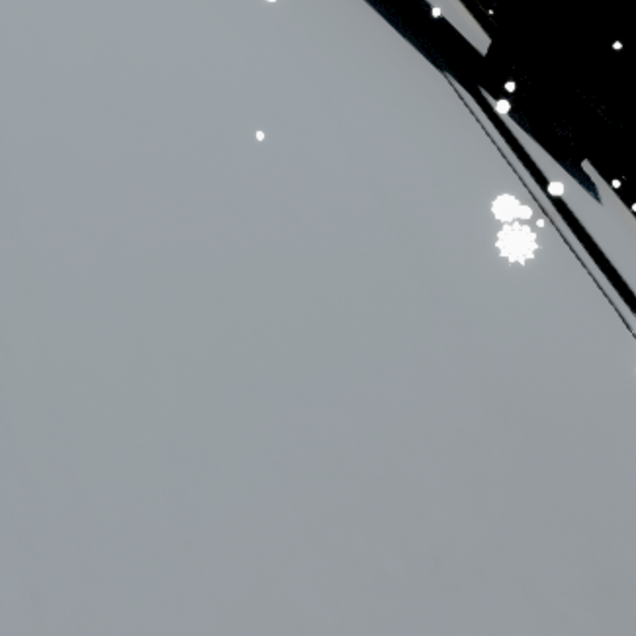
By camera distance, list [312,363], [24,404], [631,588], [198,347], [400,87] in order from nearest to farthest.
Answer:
1. [24,404]
2. [198,347]
3. [312,363]
4. [631,588]
5. [400,87]

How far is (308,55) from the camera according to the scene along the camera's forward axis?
7018mm

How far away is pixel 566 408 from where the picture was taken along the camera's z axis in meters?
5.93

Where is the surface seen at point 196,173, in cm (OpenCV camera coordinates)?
(-86, -105, 441)

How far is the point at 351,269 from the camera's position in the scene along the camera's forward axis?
16.3 ft

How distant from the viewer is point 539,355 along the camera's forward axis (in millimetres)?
6214

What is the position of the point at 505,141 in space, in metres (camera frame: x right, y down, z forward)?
(3.19, -3.00, 10.10)

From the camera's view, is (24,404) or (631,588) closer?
(24,404)

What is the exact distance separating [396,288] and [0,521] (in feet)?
11.1

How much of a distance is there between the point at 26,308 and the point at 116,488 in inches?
36.7

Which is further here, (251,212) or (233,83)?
(233,83)

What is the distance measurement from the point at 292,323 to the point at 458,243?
307 centimetres

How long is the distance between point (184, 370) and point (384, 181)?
12.0 ft

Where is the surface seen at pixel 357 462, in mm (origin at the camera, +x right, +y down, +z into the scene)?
(241, 815, 3830)

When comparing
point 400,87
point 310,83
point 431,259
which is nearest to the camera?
point 431,259

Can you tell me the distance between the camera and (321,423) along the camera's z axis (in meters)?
3.82

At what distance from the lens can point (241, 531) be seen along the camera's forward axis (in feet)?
10.2

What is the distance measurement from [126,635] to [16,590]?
17.2 inches

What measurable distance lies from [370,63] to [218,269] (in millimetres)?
5566

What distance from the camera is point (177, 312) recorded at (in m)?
3.59

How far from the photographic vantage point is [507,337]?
6.00 metres

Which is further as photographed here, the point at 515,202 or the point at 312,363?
the point at 312,363

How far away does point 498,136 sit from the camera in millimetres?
10013
